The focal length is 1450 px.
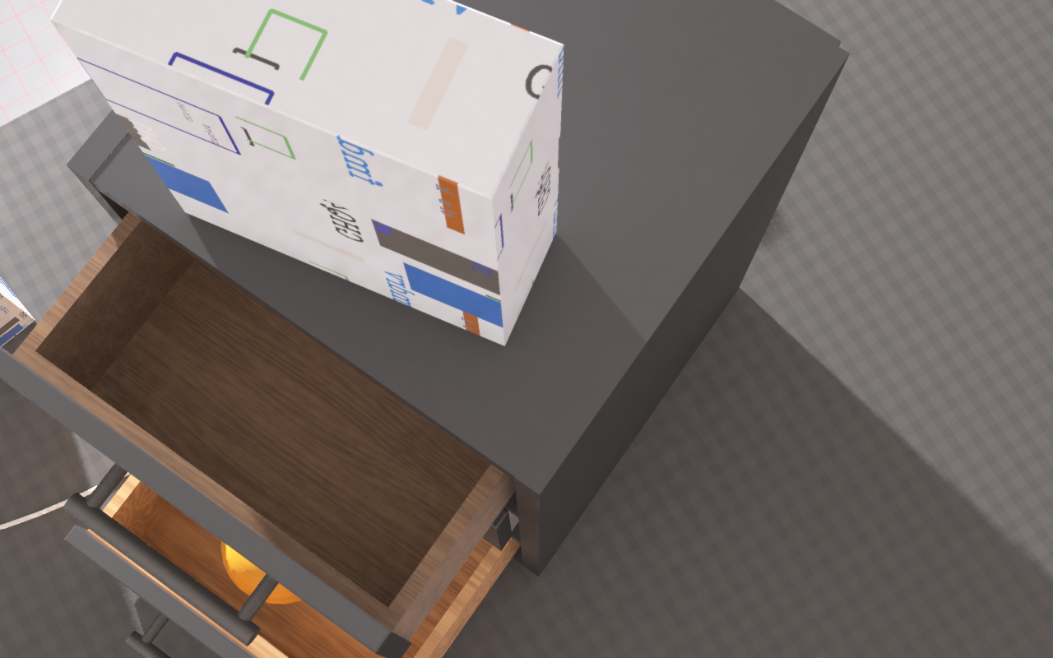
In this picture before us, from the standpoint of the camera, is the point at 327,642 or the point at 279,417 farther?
the point at 327,642

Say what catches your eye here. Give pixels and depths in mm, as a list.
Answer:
- box (348, 135): 490 mm

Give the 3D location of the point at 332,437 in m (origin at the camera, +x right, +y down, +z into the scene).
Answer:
(-0.107, 0.060, 0.799)

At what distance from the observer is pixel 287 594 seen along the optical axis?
3.229 ft

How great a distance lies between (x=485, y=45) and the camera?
0.498m

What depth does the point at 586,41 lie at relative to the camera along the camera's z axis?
718 millimetres

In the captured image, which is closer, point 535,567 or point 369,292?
point 369,292

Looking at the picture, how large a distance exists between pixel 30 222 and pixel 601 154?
0.604 meters

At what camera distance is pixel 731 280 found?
975 millimetres

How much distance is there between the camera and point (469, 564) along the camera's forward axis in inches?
41.09

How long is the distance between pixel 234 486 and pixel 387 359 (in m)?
0.166

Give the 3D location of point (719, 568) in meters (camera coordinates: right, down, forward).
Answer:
(0.141, 0.176, 1.059)

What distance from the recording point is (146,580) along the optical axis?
36.62 inches

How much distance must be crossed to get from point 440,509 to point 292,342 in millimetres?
127

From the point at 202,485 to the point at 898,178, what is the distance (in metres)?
0.655

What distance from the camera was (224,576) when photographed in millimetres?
1043

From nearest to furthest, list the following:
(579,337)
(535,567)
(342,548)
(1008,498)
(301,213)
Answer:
(301,213), (579,337), (342,548), (535,567), (1008,498)

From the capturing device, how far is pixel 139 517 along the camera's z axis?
3.322 feet
